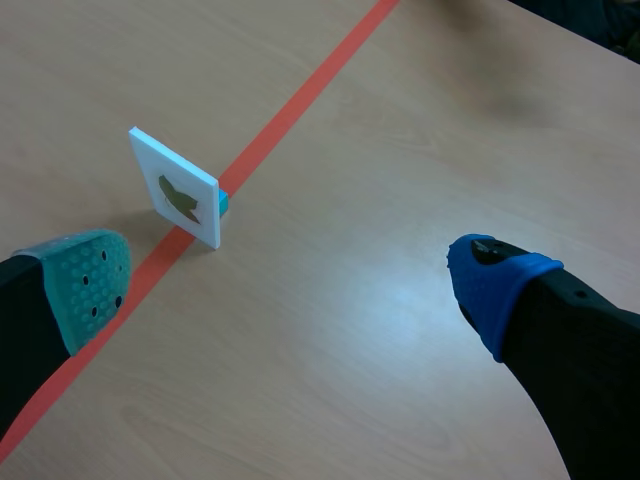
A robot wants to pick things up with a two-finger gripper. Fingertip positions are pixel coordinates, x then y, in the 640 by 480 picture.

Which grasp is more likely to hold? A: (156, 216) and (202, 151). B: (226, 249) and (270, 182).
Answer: A

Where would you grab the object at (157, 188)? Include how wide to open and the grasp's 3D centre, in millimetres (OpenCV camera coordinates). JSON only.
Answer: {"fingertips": [[130, 152], [230, 216]], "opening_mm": 83, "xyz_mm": [-97, -36, 257]}

